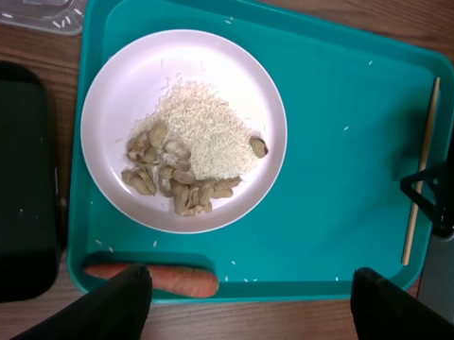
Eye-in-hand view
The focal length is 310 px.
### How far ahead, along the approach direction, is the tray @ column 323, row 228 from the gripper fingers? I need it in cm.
~22.3 cm.

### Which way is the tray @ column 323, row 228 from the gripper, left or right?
Right.

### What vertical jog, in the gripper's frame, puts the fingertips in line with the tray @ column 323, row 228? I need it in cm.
Down: 14.7 cm.

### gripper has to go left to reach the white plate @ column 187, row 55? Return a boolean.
True

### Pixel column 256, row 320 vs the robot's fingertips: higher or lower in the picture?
Lower.

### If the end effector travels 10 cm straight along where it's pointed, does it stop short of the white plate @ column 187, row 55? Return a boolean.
True

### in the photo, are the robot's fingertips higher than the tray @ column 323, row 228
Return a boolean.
False.

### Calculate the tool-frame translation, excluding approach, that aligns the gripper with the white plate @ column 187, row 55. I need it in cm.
Left: 5.9 cm; up: 4.4 cm.

